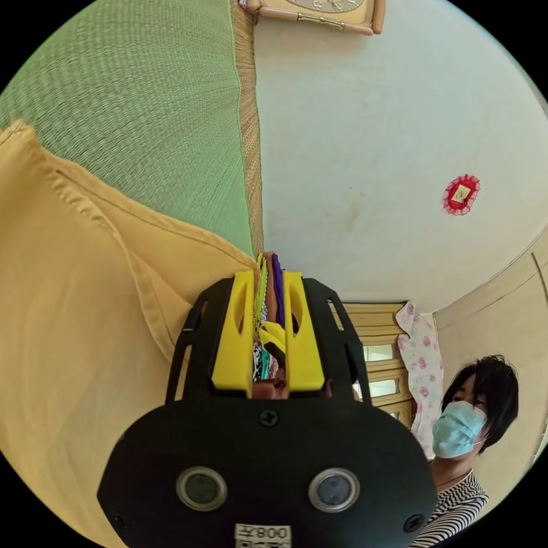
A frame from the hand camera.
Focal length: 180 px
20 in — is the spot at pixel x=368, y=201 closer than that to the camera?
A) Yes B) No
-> B
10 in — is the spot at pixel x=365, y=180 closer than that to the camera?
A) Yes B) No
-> B
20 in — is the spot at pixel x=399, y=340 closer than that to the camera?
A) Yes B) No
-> B
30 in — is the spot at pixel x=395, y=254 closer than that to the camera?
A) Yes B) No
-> B
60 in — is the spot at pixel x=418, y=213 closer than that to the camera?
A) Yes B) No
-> A
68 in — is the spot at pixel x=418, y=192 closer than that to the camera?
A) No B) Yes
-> B
